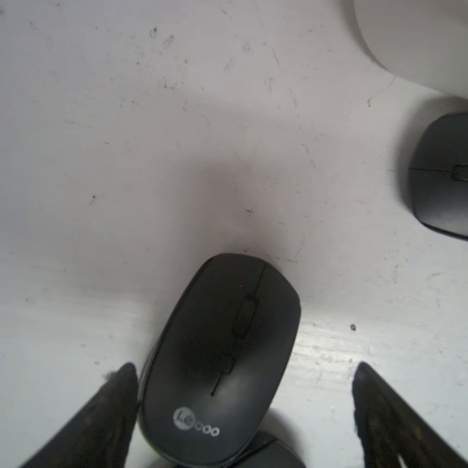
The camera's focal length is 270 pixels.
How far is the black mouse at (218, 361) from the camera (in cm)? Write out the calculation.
Actual size ≈ 5.6 cm
Opposite edges: (160, 334), (276, 389)
Size in the image = √((276 − 160)² + (389 − 334)²) = 128 px
Depth = focal length × actual size / size in the image = 270 × 5.6 / 128 = 11.8 cm
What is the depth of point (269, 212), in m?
0.137
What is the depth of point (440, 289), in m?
0.146
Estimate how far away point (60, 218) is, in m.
0.131
